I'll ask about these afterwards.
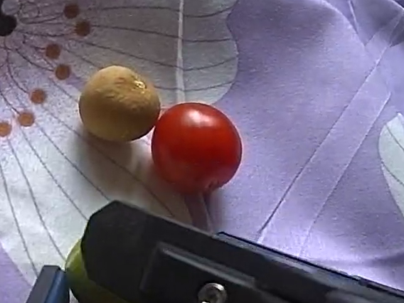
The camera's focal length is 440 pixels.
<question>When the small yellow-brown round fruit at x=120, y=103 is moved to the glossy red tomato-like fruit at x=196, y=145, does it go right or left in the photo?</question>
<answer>right</answer>
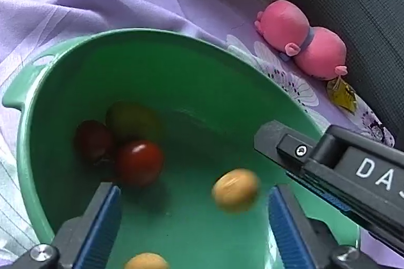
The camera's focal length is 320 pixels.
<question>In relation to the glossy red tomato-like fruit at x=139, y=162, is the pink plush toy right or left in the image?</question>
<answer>right</answer>
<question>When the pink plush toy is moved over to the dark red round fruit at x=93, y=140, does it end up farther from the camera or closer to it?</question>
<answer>closer</answer>
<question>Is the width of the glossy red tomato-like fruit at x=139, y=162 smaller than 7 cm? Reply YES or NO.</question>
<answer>YES</answer>
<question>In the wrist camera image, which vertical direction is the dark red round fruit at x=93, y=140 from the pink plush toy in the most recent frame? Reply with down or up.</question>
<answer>down</answer>
